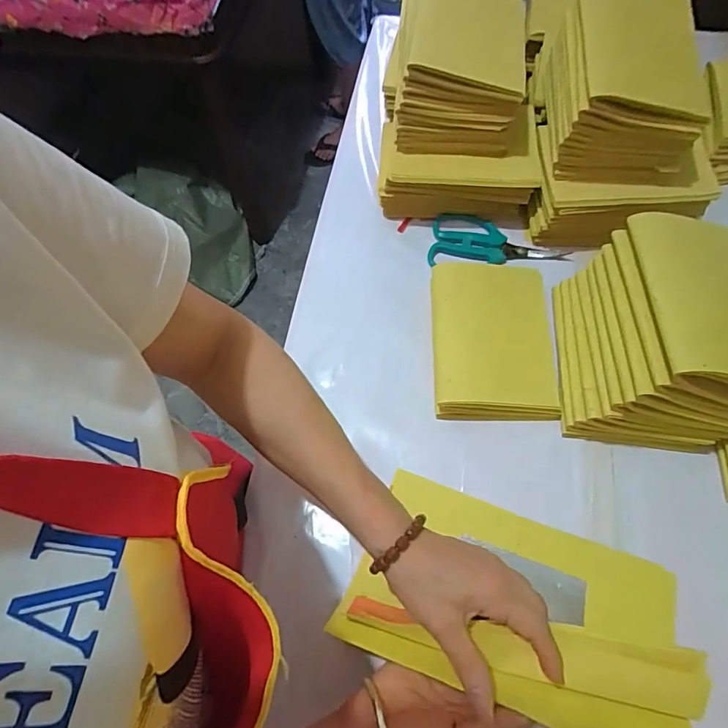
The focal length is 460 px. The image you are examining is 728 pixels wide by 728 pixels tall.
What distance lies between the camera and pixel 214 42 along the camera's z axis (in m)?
1.05

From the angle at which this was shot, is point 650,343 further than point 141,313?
Yes

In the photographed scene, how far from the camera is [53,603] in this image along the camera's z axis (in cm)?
15.4

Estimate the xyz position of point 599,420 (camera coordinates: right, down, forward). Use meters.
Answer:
(0.202, 0.049, 0.395)

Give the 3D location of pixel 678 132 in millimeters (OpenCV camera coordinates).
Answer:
(288, -212, 422)

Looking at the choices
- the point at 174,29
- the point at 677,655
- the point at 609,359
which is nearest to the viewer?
the point at 677,655

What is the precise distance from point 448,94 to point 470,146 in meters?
0.06

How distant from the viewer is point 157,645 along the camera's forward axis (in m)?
0.18

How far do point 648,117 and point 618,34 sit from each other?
0.15 metres

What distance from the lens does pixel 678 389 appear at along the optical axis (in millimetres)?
342

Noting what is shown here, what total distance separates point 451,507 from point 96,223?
341 millimetres

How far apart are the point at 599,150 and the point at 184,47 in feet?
3.40

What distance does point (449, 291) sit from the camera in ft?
1.57

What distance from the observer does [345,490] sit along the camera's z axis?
31.8 cm

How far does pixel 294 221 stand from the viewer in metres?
1.74

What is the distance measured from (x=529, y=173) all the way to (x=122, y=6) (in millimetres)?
1048

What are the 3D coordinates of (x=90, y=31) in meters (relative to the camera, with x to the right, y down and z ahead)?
(-0.632, -0.767, 1.066)

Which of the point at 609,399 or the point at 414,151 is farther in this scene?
the point at 414,151

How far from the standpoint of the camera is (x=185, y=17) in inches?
40.12

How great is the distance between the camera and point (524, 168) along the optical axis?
0.50 meters

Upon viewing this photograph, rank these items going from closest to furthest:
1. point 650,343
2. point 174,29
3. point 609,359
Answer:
point 650,343 → point 609,359 → point 174,29

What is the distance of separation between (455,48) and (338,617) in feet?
2.12

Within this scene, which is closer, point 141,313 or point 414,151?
point 141,313
